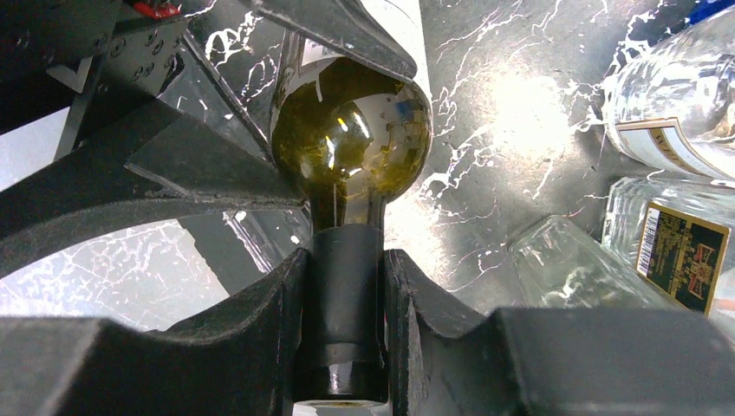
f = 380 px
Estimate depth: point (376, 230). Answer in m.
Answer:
0.136 metres
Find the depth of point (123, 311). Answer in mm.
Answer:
420 millimetres
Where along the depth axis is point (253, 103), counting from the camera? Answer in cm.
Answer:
33.4 centimetres
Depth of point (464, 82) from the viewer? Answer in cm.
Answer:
29.1 centimetres
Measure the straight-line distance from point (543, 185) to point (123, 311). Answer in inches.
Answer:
17.8 inches
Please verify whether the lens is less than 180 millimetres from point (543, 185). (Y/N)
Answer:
N
